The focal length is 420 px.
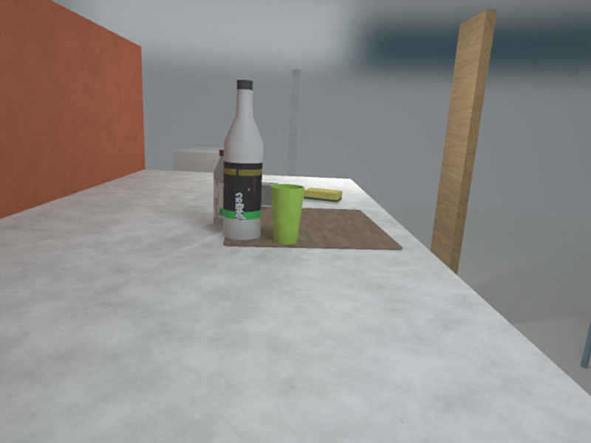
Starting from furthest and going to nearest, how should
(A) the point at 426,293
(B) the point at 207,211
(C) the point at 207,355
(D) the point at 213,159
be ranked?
(D) the point at 213,159 > (B) the point at 207,211 > (A) the point at 426,293 > (C) the point at 207,355

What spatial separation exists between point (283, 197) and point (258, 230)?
105mm

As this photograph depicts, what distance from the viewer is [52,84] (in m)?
1.069

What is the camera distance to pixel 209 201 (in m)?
1.195

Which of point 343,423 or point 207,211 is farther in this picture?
point 207,211

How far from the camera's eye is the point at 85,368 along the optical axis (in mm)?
390

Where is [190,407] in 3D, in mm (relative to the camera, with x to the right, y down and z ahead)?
(-86, 154, 345)

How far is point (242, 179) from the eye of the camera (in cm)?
79.2

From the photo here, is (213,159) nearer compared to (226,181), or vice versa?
(226,181)

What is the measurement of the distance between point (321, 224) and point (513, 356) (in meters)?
0.569

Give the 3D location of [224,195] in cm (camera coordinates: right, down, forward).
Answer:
(-14.0, -5.1, 81.9)

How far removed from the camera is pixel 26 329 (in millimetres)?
453

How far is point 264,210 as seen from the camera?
3.583ft

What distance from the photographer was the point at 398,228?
989 millimetres

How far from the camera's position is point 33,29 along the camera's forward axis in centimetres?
97.8

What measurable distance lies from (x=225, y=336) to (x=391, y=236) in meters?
0.543

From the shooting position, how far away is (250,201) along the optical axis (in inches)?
31.76

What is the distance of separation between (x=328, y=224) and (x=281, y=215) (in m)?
0.224

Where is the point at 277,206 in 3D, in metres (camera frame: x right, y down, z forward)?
(-0.034, -0.028, 0.786)

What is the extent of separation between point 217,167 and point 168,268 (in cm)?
31.5

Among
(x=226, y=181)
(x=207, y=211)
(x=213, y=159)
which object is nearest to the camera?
(x=226, y=181)

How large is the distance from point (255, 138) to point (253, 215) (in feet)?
0.489

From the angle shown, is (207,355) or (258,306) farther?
(258,306)
